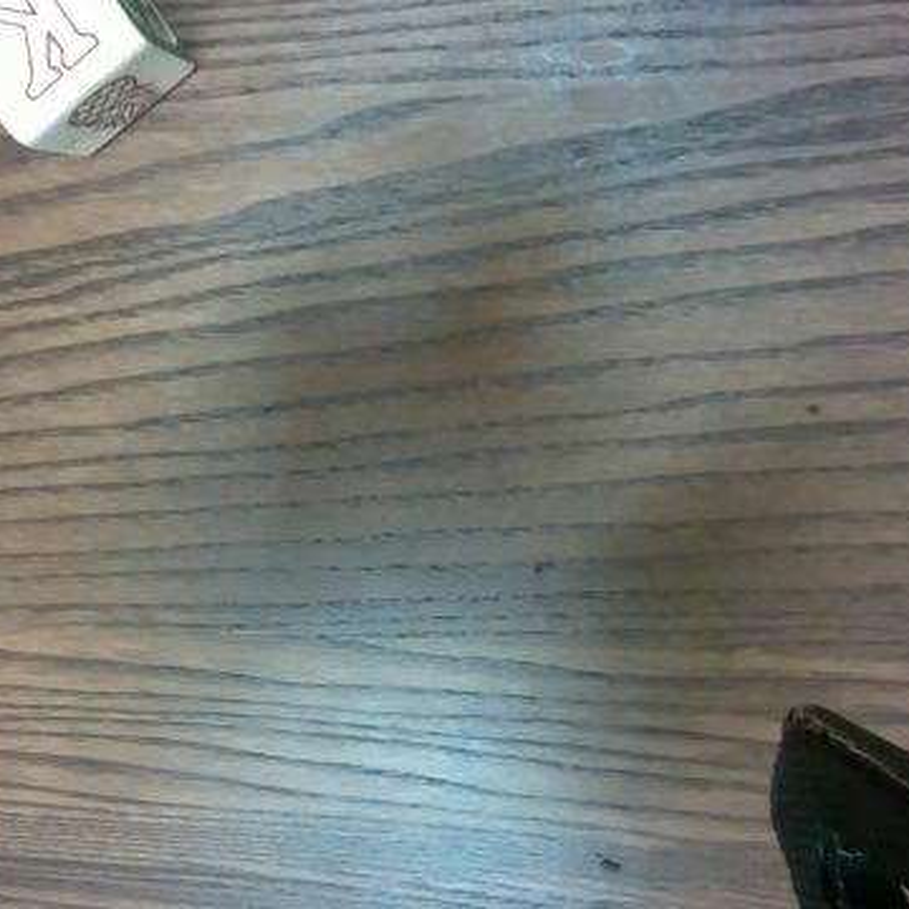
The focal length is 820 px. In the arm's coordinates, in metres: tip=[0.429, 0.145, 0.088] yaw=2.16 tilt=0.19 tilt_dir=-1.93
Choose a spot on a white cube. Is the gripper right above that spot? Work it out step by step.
White cube: at (74, 61)
Where the gripper would land: (421, 494)
Offset right in the image ~ -0.060 m
Offset up in the image ~ 0.085 m
Image right, in the arm's axes = (cos(yaw), sin(yaw)) = (cos(2.16), sin(2.16)) = (-0.556, 0.831)
Image up, in the arm's axes = (-sin(yaw), cos(yaw)) = (-0.831, -0.556)
Move = offset right * image right + offset up * image up = -0.060 * (-0.556, 0.831) + 0.085 * (-0.831, -0.556) = (-0.037, -0.097) m
Target = tip + move = (0.429, 0.145) + (-0.037, -0.097) = (0.392, 0.048) m
Length of the move = sqrt((-0.037)**2 + (-0.097)**2) = 0.104 m
Lined up (within 0.02 m)? 0.104 >= 0.02, so no
